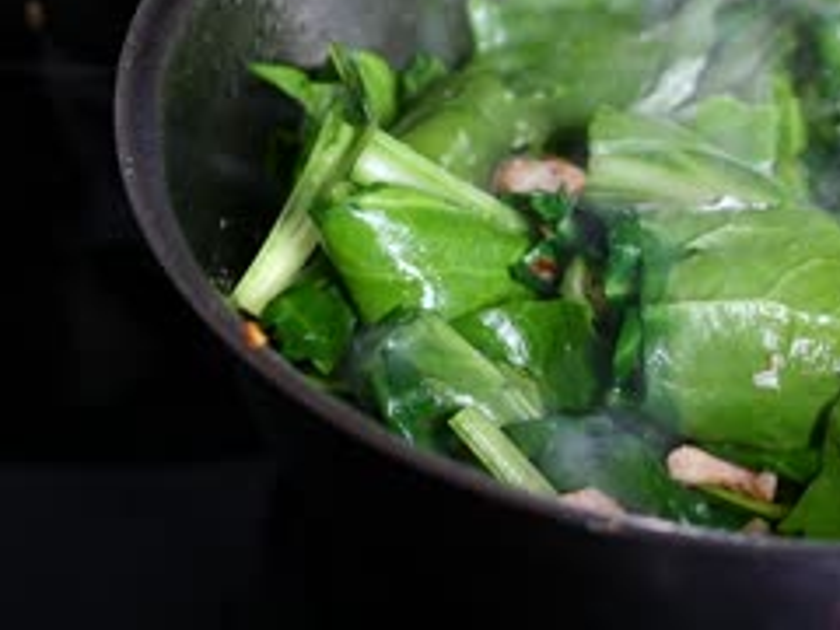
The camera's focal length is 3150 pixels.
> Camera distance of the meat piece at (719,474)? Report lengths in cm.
Around 55.4 cm
